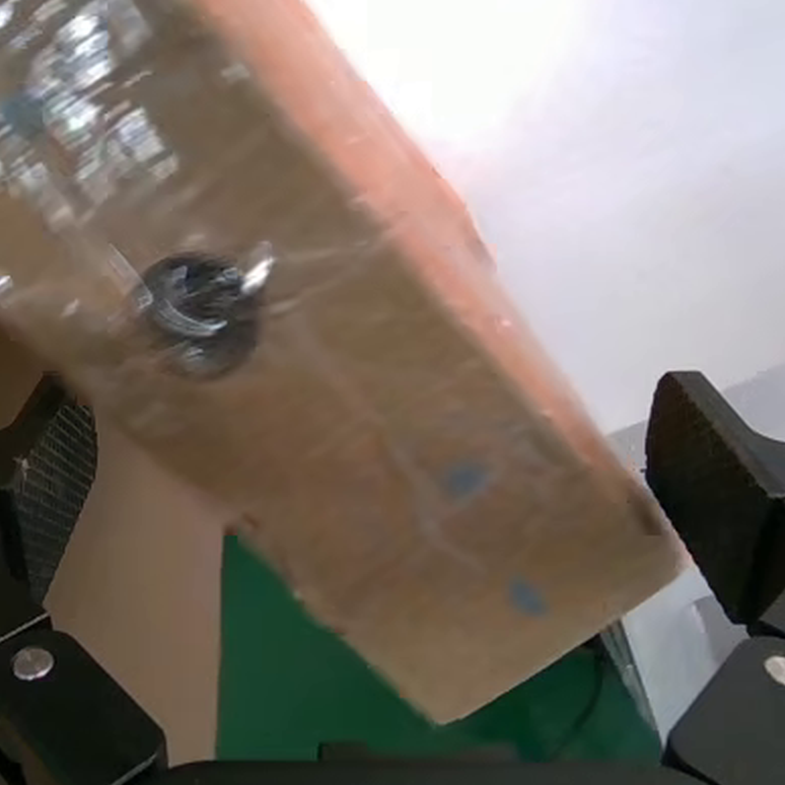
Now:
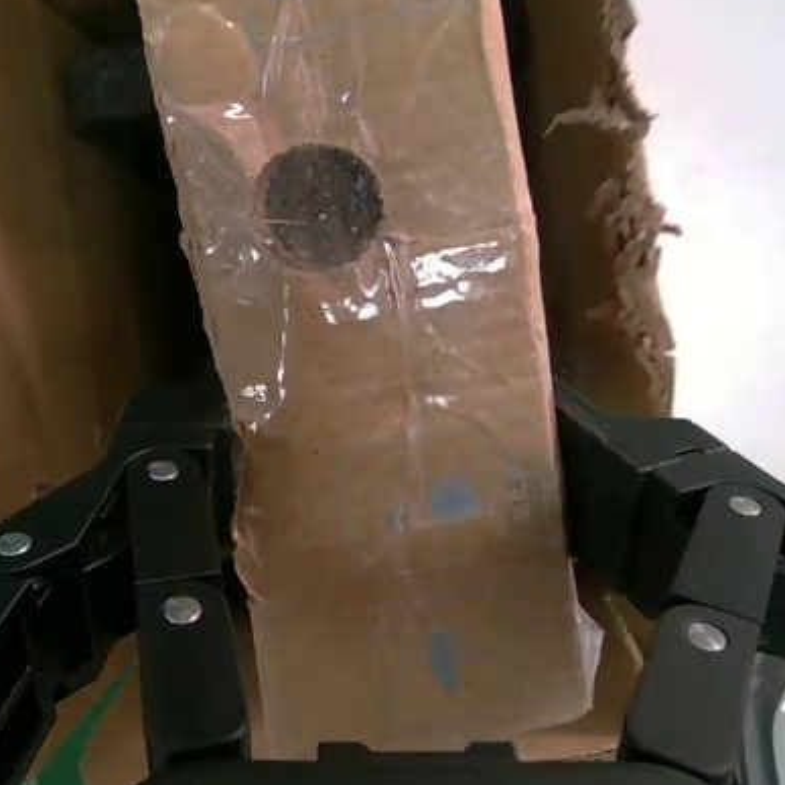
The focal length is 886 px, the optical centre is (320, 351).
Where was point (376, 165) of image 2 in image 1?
moved
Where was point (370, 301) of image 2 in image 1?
moved
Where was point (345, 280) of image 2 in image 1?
moved
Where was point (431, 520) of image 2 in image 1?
moved
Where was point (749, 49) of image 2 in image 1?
out of view
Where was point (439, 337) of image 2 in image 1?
moved
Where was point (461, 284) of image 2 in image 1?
moved
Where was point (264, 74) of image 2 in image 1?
moved
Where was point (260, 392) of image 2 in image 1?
moved
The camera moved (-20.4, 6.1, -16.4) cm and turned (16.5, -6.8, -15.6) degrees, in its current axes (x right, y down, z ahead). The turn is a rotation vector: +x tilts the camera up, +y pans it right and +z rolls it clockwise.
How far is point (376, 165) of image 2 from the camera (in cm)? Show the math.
Same point in image 1: it moved, so can't triangulate
Depth ≈ 13.3 cm
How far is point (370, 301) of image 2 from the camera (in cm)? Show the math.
Same point in image 1: it moved, so can't triangulate
Depth ≈ 13.6 cm
